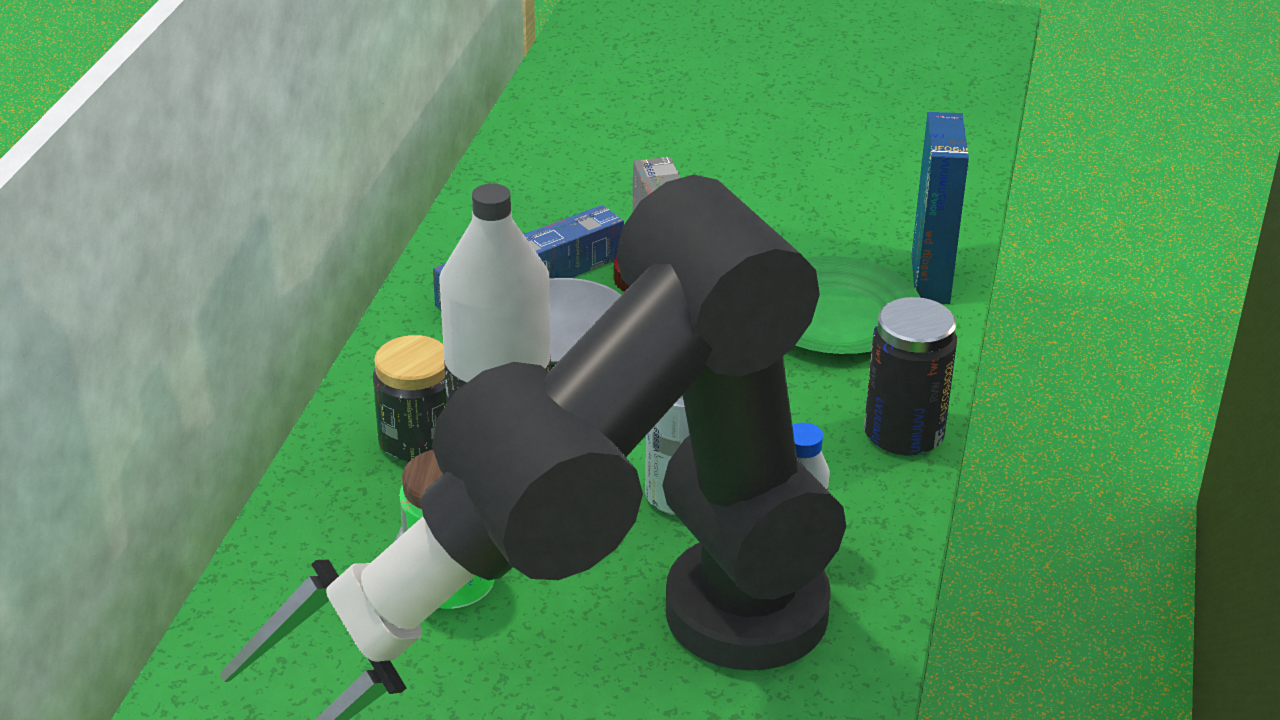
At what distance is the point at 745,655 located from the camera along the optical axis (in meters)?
1.537

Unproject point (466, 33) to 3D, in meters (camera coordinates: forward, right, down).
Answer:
(2.459, -0.217, -0.408)

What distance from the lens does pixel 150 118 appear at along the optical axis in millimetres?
1629

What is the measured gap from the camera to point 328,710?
1.344 meters

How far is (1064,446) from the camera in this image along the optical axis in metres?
3.010

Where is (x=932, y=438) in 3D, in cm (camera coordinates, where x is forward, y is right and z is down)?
(176.0, 26.2, 7.0)

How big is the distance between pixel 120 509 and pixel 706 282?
641 mm

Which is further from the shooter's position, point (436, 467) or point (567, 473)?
point (436, 467)

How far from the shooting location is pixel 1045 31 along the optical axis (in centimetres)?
413.3

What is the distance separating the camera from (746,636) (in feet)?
5.029

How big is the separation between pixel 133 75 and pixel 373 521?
1.386 feet

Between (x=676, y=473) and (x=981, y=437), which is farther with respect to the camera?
(x=981, y=437)

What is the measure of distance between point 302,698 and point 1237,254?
7.783 ft

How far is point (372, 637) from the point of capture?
1321 millimetres

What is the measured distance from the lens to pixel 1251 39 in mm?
4114

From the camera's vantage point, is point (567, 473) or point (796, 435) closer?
point (567, 473)

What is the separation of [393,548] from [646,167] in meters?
0.628
